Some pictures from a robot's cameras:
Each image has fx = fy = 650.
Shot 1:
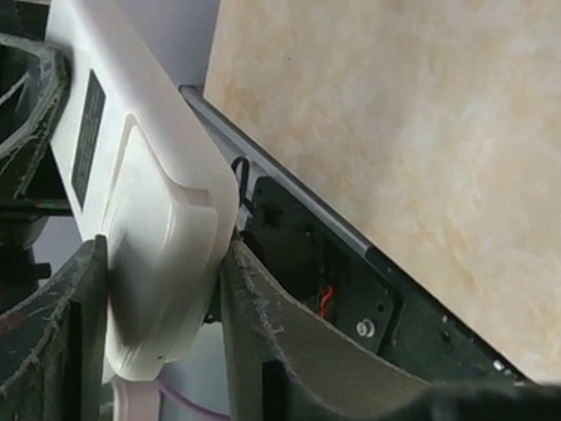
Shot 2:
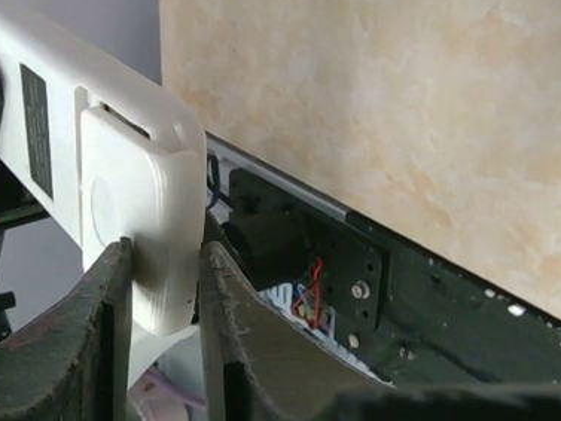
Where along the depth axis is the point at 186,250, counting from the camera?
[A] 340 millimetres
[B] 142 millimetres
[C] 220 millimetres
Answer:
[B] 142 millimetres
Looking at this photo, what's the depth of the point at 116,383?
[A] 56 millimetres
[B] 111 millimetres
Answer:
[B] 111 millimetres
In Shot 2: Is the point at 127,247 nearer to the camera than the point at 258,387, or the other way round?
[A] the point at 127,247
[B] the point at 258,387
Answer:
[B] the point at 258,387
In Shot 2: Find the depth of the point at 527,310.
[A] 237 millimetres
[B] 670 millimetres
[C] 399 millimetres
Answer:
[C] 399 millimetres
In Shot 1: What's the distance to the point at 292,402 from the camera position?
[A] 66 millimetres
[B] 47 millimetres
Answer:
[A] 66 millimetres
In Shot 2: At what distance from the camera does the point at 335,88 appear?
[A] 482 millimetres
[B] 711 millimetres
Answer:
[A] 482 millimetres
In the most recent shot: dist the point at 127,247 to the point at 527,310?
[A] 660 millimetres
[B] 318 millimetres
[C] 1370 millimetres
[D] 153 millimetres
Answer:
[B] 318 millimetres
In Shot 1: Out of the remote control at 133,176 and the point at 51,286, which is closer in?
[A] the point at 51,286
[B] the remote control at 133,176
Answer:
[A] the point at 51,286
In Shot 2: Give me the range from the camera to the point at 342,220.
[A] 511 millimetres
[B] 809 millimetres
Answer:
[A] 511 millimetres
